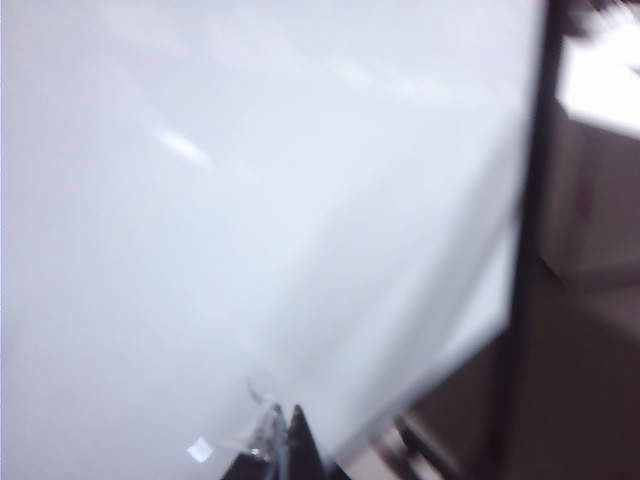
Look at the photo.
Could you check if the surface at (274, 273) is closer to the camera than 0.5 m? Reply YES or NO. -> YES
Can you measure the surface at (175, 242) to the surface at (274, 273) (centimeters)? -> Looks like 8.4 cm.
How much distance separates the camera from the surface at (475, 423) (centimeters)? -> About 125.4 cm.
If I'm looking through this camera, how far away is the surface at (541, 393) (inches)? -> The surface at (541, 393) sits about 52.0 in away.
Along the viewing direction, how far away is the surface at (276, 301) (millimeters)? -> Roughly 358 mm from the viewpoint.
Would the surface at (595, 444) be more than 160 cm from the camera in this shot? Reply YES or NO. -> NO
